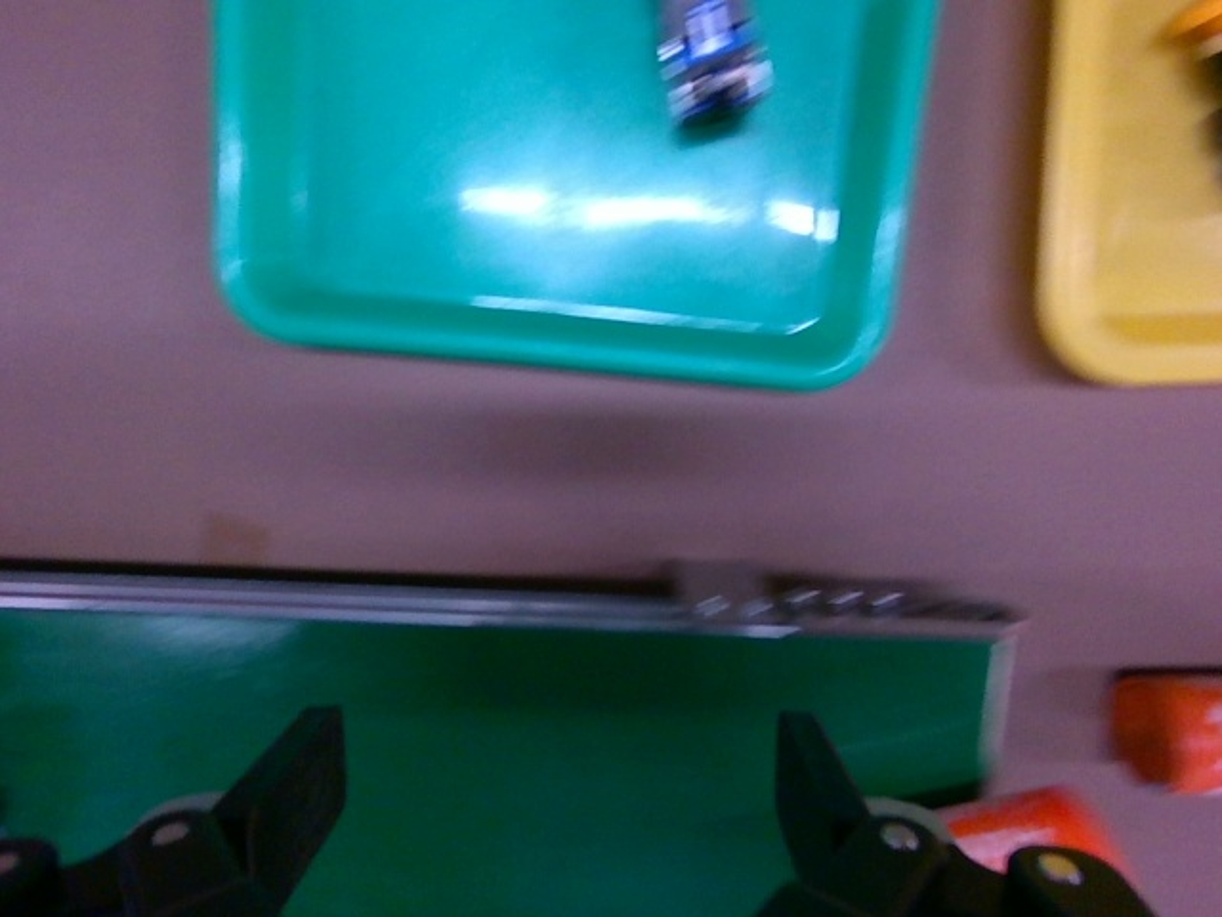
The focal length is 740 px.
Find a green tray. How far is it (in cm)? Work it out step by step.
Location: (464, 180)
Endpoints: (216, 194), (907, 194)
Span in pixels = 907 - 216 = 691 px
Real span ≈ 25.4 cm
Distance from the camera = focal length · real span / span in pixels = 740 · 25.4 / 691 = 27.2 cm
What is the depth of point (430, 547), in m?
0.318
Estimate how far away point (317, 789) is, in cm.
13.7
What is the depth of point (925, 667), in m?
0.248
